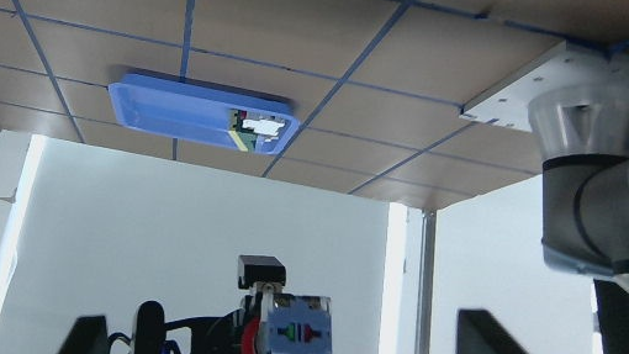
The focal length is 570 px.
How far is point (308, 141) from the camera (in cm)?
116.2
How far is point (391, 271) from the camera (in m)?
2.436
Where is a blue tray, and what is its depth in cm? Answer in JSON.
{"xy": [151, 105], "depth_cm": 109.8}
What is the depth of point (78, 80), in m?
1.046
